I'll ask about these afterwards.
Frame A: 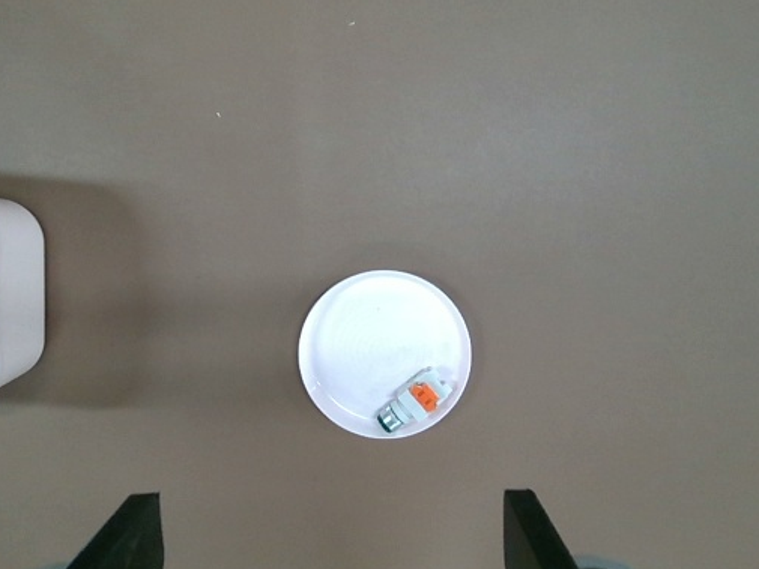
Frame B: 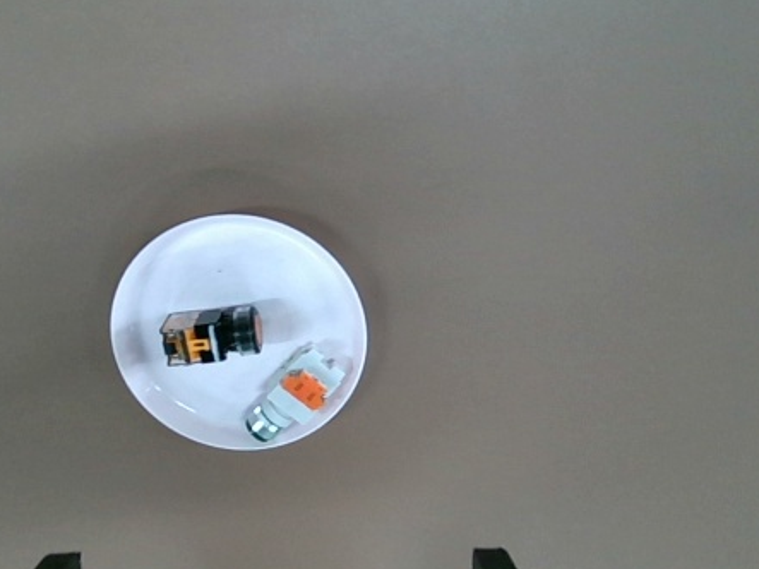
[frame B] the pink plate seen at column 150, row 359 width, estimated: 185 mm
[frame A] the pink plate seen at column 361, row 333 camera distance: 634 mm
